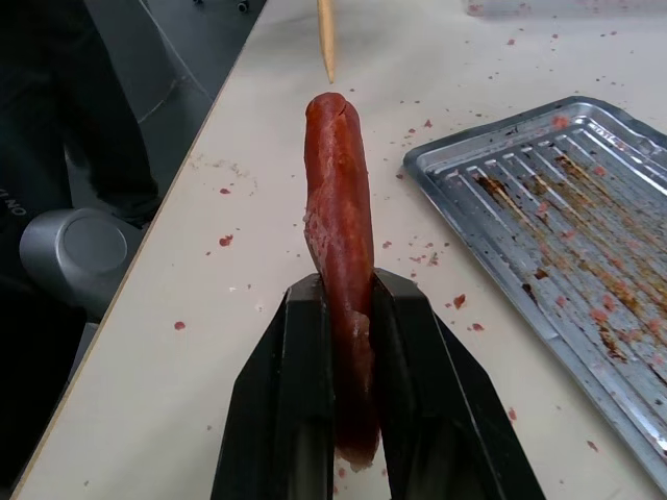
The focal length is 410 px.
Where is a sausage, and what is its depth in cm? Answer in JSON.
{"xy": [339, 231], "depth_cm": 8.8}
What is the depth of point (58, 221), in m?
0.34
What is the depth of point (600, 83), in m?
0.28
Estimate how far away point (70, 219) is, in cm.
34.3
